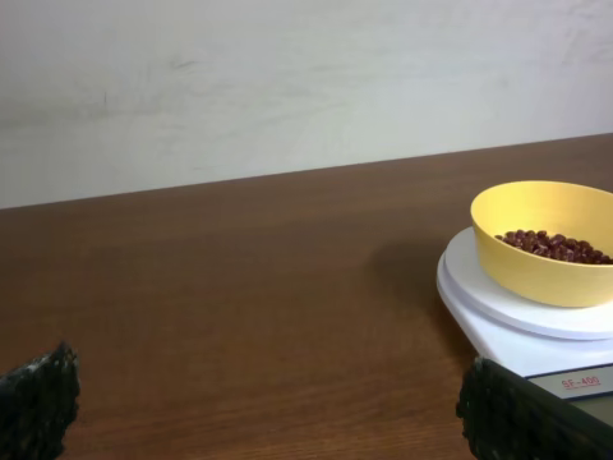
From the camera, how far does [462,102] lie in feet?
2.04

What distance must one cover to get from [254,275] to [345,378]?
150 millimetres

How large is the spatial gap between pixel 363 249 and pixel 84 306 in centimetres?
28.2

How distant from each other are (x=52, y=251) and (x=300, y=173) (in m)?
0.35

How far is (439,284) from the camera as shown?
14.02 inches

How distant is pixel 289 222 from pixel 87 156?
0.31m

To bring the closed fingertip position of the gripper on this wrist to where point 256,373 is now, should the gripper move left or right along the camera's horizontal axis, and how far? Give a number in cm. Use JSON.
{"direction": "left", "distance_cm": 3.0}

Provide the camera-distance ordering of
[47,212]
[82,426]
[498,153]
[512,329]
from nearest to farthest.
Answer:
[82,426] < [512,329] < [47,212] < [498,153]

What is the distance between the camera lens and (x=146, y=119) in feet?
1.82

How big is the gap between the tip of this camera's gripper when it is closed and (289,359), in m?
0.23

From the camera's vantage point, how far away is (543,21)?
1.912ft

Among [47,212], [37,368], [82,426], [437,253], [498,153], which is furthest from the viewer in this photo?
[498,153]

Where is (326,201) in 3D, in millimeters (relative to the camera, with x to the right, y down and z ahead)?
(24, -37, 539)

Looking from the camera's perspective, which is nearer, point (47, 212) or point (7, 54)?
point (7, 54)

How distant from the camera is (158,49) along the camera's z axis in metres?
0.52

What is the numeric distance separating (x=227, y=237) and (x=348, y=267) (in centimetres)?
14.8

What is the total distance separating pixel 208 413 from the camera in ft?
0.91

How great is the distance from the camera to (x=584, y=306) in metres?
0.29

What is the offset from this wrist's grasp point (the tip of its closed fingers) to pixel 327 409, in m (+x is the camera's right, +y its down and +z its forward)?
(0.022, 0.086, 0.183)

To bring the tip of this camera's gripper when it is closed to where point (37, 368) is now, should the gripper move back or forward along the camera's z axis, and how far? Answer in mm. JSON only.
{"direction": "back", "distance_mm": 17}

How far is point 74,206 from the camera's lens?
57.2cm

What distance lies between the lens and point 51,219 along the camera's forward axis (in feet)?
1.77

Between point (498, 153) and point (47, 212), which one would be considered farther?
point (498, 153)

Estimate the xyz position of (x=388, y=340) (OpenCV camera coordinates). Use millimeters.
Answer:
(64, 86, 329)

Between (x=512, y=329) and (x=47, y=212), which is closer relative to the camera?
(x=512, y=329)

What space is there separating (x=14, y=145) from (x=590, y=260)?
2.190ft

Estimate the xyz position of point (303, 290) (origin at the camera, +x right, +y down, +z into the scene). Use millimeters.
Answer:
(-4, 56, 387)
